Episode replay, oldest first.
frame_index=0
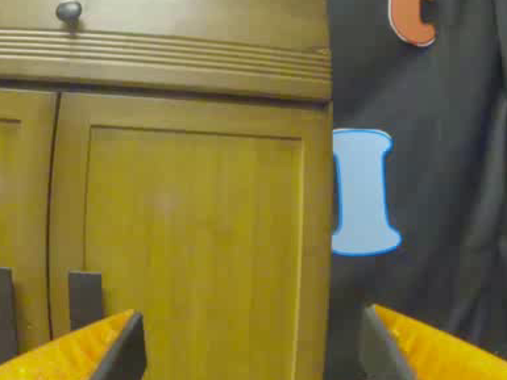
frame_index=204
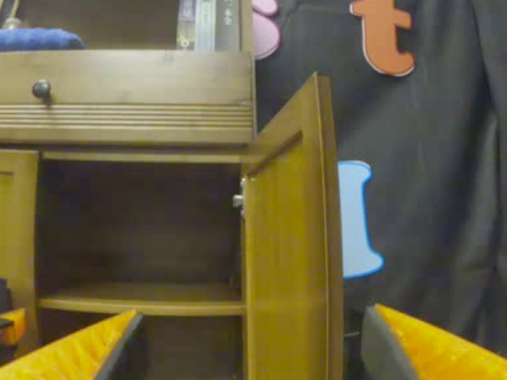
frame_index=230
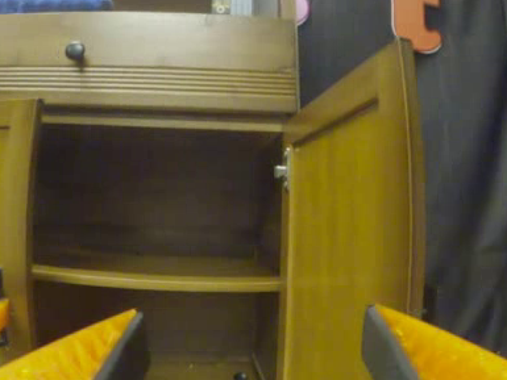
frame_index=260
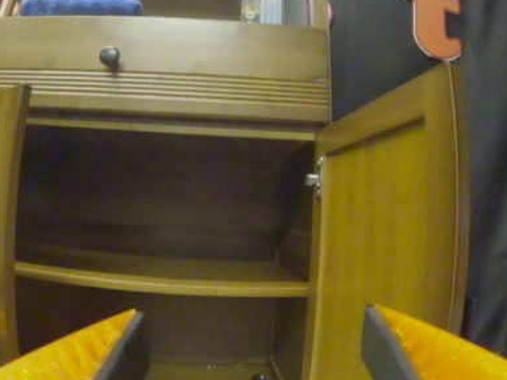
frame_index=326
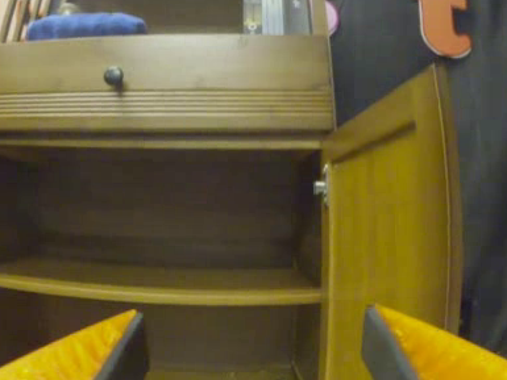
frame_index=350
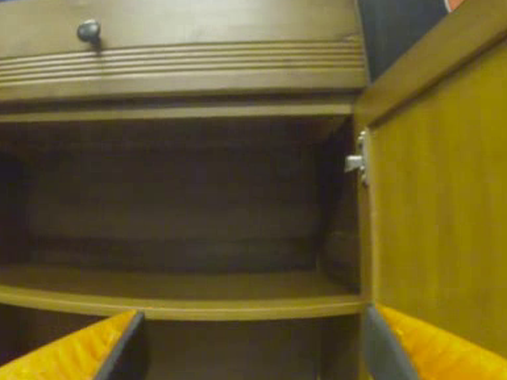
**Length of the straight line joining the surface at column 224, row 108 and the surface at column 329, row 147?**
21.8 cm

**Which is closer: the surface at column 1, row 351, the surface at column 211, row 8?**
the surface at column 211, row 8

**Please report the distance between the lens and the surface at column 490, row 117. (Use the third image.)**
102.2 cm

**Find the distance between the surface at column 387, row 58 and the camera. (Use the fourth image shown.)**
99.7 cm

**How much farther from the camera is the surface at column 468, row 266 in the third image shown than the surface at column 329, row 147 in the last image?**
41.4 cm

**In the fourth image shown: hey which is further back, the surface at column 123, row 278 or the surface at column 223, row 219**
the surface at column 223, row 219

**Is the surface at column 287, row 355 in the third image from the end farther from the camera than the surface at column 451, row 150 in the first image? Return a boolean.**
false

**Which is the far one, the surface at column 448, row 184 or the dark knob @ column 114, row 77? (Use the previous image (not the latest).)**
the dark knob @ column 114, row 77

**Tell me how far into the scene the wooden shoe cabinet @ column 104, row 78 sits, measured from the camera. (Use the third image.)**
49.4 cm

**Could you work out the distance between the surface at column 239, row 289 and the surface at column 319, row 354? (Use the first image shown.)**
13.3 cm

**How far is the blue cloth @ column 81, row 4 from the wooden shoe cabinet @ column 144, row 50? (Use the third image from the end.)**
14.9 cm

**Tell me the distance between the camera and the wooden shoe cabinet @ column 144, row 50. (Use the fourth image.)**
51.0 cm

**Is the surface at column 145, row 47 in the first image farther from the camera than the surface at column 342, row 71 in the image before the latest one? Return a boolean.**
false

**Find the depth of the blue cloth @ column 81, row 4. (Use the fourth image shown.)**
52.6 cm

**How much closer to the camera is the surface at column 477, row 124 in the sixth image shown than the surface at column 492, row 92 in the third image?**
82.5 cm

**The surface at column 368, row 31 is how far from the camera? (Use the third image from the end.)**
99.3 cm

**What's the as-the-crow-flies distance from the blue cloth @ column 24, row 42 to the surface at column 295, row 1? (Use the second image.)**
77.7 cm

